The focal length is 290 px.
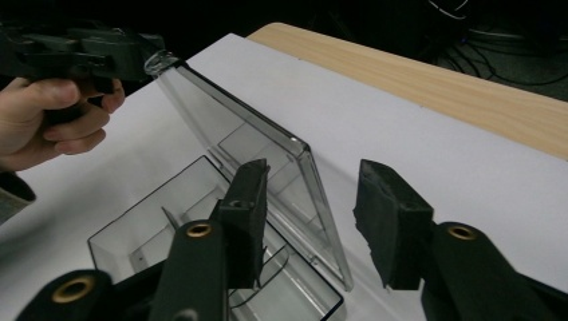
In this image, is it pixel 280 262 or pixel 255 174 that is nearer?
pixel 255 174

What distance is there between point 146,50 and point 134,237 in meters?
0.173

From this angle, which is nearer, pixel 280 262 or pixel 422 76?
pixel 280 262

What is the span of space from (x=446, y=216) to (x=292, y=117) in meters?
0.198

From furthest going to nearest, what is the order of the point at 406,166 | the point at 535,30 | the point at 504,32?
the point at 504,32, the point at 535,30, the point at 406,166

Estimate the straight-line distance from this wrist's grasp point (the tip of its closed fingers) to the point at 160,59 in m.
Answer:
0.141

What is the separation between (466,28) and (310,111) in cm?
156.7

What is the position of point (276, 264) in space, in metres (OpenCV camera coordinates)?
(-0.006, 0.084, 0.236)

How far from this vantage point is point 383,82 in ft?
1.265

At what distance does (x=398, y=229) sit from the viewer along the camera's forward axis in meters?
0.068

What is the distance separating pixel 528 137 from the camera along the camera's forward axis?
0.280 meters

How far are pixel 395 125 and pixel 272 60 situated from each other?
0.768 ft

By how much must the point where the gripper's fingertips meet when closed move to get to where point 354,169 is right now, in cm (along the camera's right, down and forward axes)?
(5.9, 0.2, 16.7)

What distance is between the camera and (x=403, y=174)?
262mm

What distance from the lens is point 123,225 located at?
258 millimetres

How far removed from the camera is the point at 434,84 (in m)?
0.359

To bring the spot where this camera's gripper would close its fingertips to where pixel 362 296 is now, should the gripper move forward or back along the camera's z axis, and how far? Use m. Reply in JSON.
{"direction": "forward", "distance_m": 0.093}

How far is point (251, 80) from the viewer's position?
43.3 cm

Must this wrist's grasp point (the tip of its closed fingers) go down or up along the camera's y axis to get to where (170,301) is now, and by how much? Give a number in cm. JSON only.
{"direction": "down", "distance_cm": 1.7}

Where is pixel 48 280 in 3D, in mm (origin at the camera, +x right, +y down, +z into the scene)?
(-233, 119, 287)

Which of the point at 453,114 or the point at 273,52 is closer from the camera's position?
the point at 453,114

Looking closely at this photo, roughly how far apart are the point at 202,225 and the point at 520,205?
0.249m

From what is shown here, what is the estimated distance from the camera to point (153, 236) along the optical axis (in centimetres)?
28.8

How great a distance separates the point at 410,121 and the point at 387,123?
0.023 meters

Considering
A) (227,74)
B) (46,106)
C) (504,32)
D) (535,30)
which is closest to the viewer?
(46,106)

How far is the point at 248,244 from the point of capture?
0.234ft

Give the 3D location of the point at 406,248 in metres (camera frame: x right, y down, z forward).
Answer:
(0.029, 0.021, 0.069)
